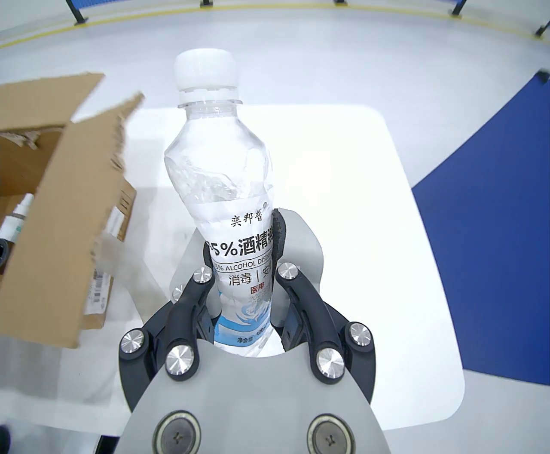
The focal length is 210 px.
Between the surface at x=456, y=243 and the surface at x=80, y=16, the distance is 358.8 cm.
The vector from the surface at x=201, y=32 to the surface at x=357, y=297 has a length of 244.7 cm.
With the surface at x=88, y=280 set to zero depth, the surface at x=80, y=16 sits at 178.1 cm.
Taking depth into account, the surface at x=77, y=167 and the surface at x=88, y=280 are 11.3 cm apart.
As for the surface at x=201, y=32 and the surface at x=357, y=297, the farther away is the surface at x=201, y=32.
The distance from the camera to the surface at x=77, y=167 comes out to 19.5 cm.
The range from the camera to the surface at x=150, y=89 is 148.7 cm.
